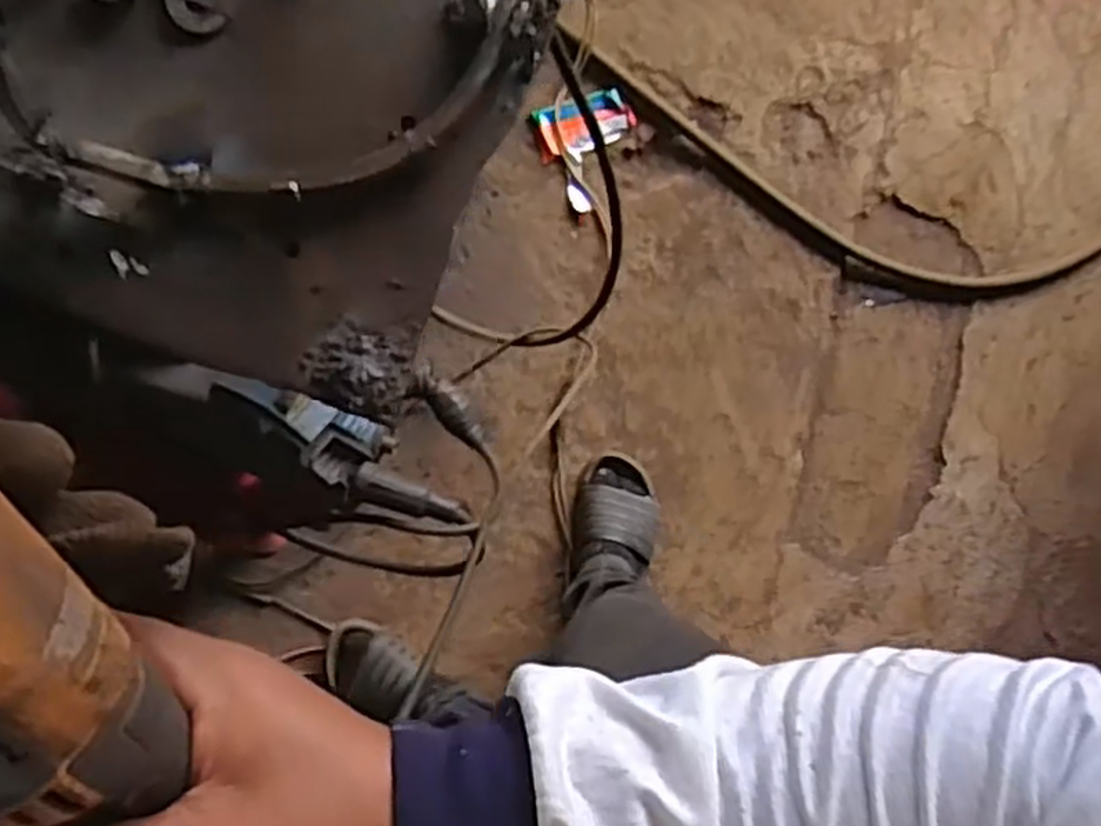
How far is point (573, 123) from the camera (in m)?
1.23
